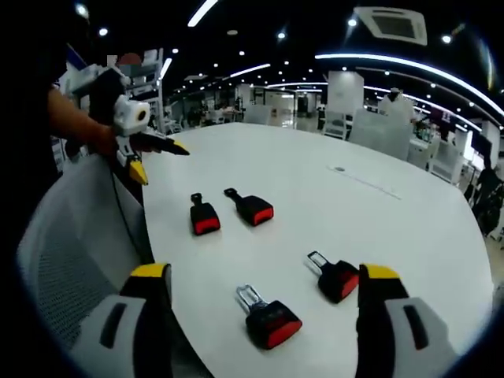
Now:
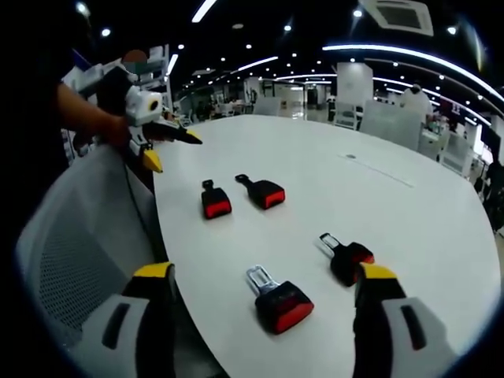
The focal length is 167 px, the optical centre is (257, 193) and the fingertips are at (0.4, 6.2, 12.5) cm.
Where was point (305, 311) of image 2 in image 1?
[294, 328]
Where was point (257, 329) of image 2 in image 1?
[248, 345]
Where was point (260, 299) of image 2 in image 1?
[250, 317]
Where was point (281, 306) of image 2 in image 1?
[271, 324]
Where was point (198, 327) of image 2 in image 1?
[190, 342]
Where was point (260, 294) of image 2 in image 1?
[250, 312]
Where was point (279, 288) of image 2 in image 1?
[269, 307]
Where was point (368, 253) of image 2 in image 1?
[355, 271]
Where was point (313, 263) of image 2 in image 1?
[301, 281]
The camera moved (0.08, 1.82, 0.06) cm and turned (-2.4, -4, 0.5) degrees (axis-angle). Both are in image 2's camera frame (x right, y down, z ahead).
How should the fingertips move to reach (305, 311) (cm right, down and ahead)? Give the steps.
Match in image 1: (294, 328)
Lens distortion: too large to triangulate
Estimated depth ≈ 13.1 cm
Right of the camera ≈ 4.9 cm
Down from the camera ≈ 11.8 cm
From the fingertips = (right, down, depth) - fingertips = (4.9, 11.8, 13.1) - (0.4, 6.2, 12.5) = (4.5, 5.6, 0.6) cm
If I closed now, would that point be between the fingertips? no
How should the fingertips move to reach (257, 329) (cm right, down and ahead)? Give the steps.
Match in image 1: (248, 345)
Lens distortion: too large to triangulate
Estimated depth ≈ 13.2 cm
Right of the camera ≈ 0.1 cm
Down from the camera ≈ 14.4 cm
From the fingertips = (right, down, depth) - fingertips = (0.1, 14.4, 13.2) - (0.4, 6.2, 12.5) = (-0.3, 8.2, 0.7) cm
If I closed now, would that point be between the fingertips? no
